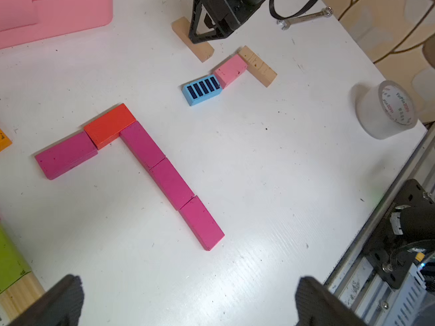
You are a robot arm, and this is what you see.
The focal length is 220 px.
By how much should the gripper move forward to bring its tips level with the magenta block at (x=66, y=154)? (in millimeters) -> 170 mm
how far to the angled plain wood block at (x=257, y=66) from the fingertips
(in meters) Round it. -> 0.36 m
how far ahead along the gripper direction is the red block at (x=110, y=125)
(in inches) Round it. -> 8 in
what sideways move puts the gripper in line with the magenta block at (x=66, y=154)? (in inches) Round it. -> 6 in left
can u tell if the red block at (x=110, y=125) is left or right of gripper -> left
